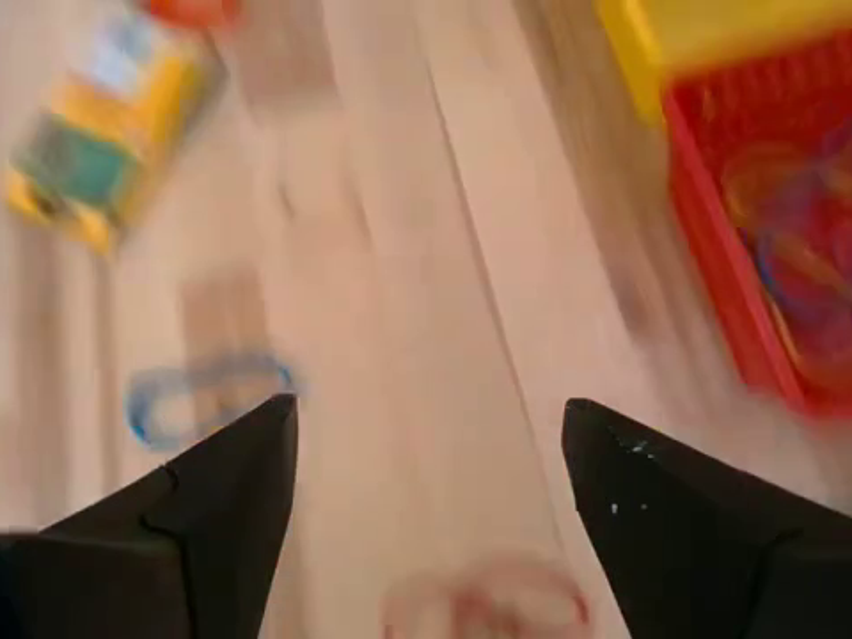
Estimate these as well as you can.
Question: What forward distance along the gripper's axis separates the fingertips from the red basket at (x=787, y=96) (cm)?
Answer: approx. 11.2cm

Question: what's the side-to-side gap from the fingers to the red basket at (x=787, y=96)
[cm]
Answer: right 12.7cm

Question: camera image wise should i go up or down to be aiming at the red basket at (x=787, y=96)
Answer: up

